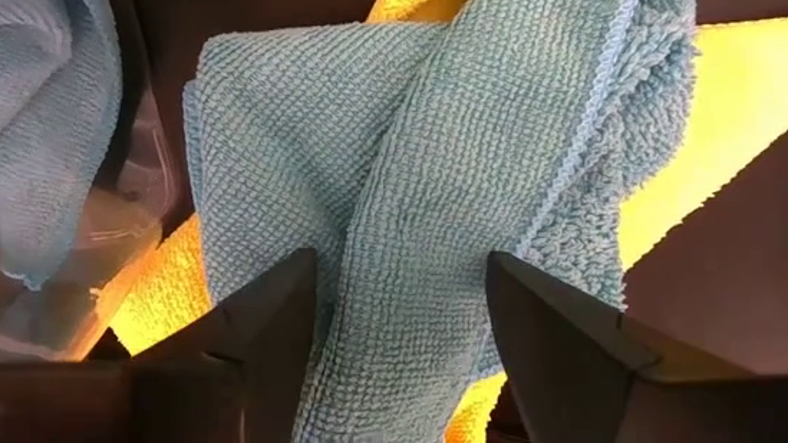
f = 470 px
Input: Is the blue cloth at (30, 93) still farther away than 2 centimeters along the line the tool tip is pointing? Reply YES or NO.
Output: YES
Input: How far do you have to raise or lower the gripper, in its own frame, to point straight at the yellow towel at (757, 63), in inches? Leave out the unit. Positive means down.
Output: -1.7
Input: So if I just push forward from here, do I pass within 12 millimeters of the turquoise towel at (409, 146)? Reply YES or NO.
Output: NO
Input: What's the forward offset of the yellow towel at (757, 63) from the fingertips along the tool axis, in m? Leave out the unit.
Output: 0.034
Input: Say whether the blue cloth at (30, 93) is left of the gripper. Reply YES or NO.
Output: YES
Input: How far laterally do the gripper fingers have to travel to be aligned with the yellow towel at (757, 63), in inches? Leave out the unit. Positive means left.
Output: -3.8
